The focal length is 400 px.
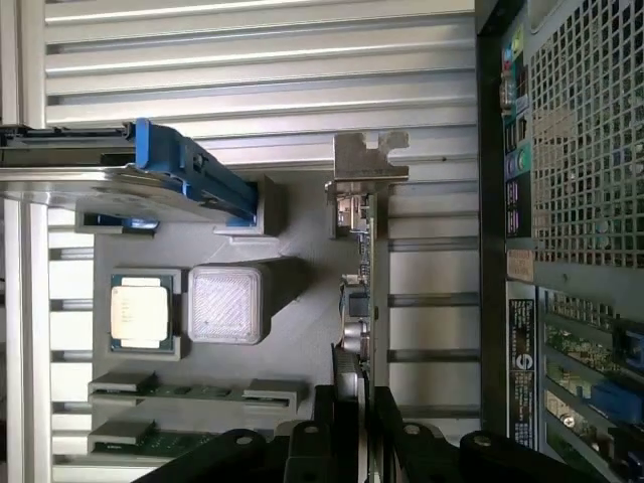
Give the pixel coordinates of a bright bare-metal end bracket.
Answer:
[369, 166]

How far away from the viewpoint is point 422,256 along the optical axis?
281 mm

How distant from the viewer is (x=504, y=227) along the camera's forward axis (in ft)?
0.839

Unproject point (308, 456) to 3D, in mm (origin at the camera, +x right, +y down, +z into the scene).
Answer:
(-3, 45, 83)

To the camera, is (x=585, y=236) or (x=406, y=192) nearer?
(x=585, y=236)

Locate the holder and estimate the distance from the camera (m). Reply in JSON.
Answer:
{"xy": [303, 333], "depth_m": 0.281}

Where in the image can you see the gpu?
(359, 292)

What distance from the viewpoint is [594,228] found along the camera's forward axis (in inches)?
6.33

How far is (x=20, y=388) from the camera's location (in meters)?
0.306

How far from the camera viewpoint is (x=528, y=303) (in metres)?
0.254

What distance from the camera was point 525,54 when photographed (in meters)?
0.221

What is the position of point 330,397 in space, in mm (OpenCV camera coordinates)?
(3, 46, 120)

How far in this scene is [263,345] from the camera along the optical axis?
283 millimetres

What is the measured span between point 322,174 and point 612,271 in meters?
0.184

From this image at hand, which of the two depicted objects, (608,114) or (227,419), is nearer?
(608,114)

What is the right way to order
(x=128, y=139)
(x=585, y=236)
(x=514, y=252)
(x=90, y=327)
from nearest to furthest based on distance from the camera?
(x=128, y=139)
(x=585, y=236)
(x=514, y=252)
(x=90, y=327)

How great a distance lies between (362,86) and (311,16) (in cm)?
6.5

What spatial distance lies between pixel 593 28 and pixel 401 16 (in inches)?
6.10

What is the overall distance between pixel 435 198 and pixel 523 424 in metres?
0.159

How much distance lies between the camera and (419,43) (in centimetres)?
28.1
